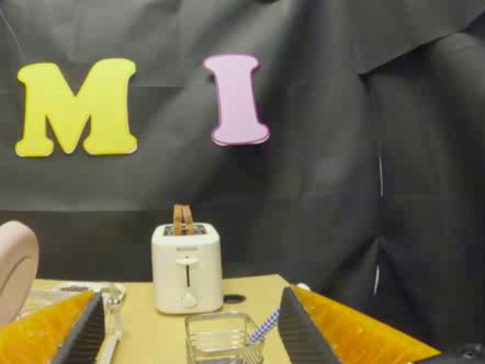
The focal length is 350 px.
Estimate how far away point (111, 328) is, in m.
0.47
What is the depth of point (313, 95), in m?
1.00
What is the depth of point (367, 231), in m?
0.93
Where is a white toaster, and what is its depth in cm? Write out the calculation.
Position in the image: (187, 266)
Edge pixels: (151, 269), (219, 266)
Apparent size = √((219 − 151)² + (269 − 266)²) = 68 px
Real size ≈ 11.5 cm
Distance = focal length × real size / apparent size = 350 × 11.5 / 68 = 59.2 cm
